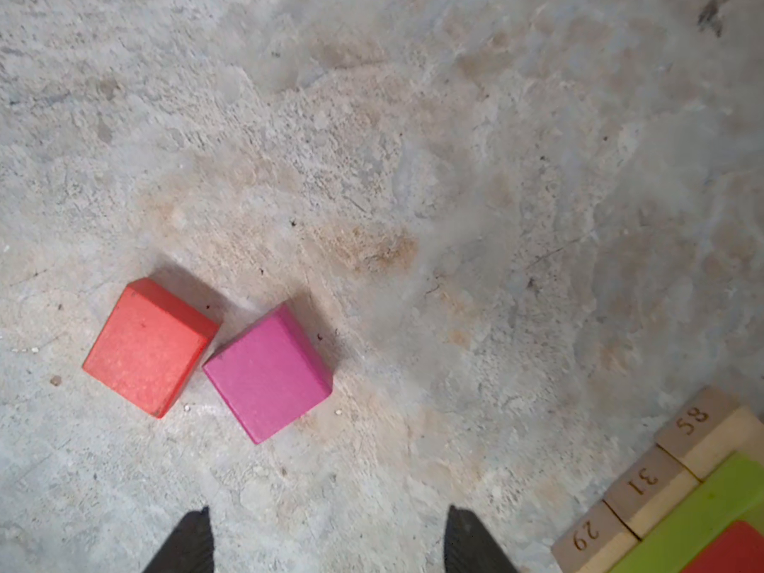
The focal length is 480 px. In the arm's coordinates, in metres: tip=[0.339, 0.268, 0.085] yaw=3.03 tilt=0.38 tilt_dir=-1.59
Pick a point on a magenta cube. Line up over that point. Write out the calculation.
Magenta cube: pixel (268, 373)
Where the gripper would land: (328, 404)
Offset right in the picture ≈ -0.018 m
Offset up in the picture ≈ 0.015 m
Picture right, in the arm's axes = (cos(yaw), sin(yaw)) = (cos(3.03), sin(3.03)) = (-0.994, 0.111)
Picture up, in the arm's axes = (-sin(yaw), cos(yaw)) = (-0.111, -0.994)
Move = offset right × picture right + offset up × picture up = -0.018 × (-0.994, 0.111) + 0.015 × (-0.111, -0.994) = (0.016, -0.017) m
New position = tip + move = (0.339, 0.268) + (0.016, -0.017) = (0.355, 0.251) m
Distance to move = √(0.016² + (-0.017)²) = 0.023 m
Lined up before moving (within 0.02 m)? 0.023 ≥ 0.02, so no
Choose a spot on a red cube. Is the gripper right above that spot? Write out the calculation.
Red cube: pixel (149, 346)
Where the gripper would land: (328, 404)
Offset right in the picture ≈ -0.055 m
Offset up in the picture ≈ 0.023 m
Picture right, in the arm's axes = (cos(yaw), sin(yaw)) = (cos(3.03), sin(3.03)) = (-0.994, 0.111)
Picture up, in the arm's axes = (-sin(yaw), cos(yaw)) = (-0.111, -0.994)
Move = offset right × picture right + offset up × picture up = -0.055 × (-0.994, 0.111) + 0.023 × (-0.111, -0.994) = (0.052, -0.029) m
New position = tip + move = (0.339, 0.268) + (0.052, -0.029) = (0.391, 0.239) m
Distance to move = √(0.052² + (-0.029)²) = 0.060 m
Lined up (within 0.02 m)? 0.060 ≥ 0.02, so no
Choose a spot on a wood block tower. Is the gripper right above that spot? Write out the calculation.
Wood block tower: pixel (731, 546)
Where the gripper would land: (328, 404)
Offset right in the picture ≈ 0.112 m
Offset up in the picture ≈ -0.025 m
Picture right, in the arm's axes = (cos(yaw), sin(yaw)) = (cos(3.03), sin(3.03)) = (-0.994, 0.111)
Picture up, in the arm's axes = (-sin(yaw), cos(yaw)) = (-0.111, -0.994)
Move = offset right × picture right + offset up × picture up = 0.112 × (-0.994, 0.111) + (-0.025) × (-0.111, -0.994) = (-0.109, 0.037) m
New position = tip + move = (0.339, 0.268) + (-0.109, 0.037) = (0.230, 0.305) m
Distance to move = √((-0.109)² + 0.037²) = 0.115 m
Lined up (within 0.02 m)? 0.115 ≥ 0.02, so no
